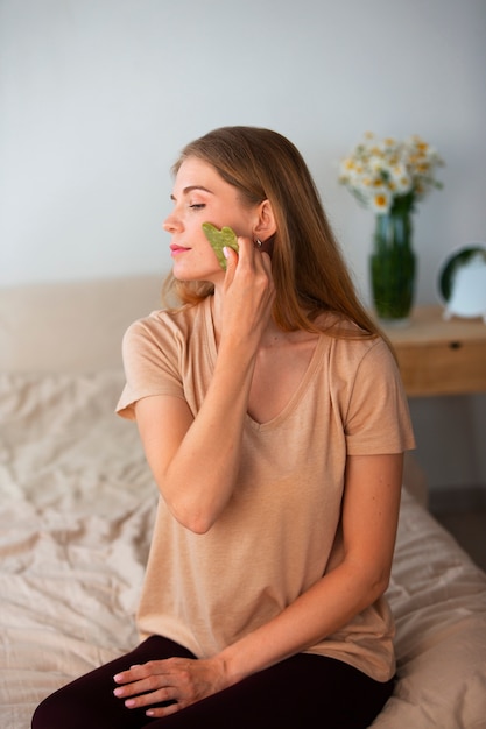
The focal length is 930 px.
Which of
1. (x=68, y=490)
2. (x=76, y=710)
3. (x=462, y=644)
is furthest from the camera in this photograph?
(x=68, y=490)

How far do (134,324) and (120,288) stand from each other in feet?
5.34

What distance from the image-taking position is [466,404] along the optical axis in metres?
3.60

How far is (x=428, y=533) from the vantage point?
2109 mm

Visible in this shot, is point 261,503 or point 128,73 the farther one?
point 128,73

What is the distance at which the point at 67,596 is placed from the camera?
1889mm

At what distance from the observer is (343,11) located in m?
3.20

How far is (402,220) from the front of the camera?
10.2 feet

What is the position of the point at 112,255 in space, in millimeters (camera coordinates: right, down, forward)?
(-457, -381, 3252)

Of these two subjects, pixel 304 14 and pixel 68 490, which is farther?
pixel 304 14

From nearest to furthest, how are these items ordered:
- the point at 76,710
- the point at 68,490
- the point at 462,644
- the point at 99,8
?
1. the point at 76,710
2. the point at 462,644
3. the point at 68,490
4. the point at 99,8

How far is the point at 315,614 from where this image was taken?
1.35 m

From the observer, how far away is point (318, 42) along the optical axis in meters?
3.21

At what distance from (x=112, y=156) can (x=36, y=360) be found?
0.75 metres

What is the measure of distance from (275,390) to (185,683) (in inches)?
17.7

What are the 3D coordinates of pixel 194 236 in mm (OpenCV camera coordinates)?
(-76, -198, 1445)

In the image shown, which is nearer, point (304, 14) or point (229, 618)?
point (229, 618)

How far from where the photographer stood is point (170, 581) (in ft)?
4.86

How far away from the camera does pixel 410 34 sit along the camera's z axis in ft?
10.6

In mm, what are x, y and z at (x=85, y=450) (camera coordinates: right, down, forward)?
(-449, 244, 2650)

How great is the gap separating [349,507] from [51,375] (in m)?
1.72

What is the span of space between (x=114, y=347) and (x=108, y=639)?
1415mm

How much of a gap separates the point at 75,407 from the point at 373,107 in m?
1.50
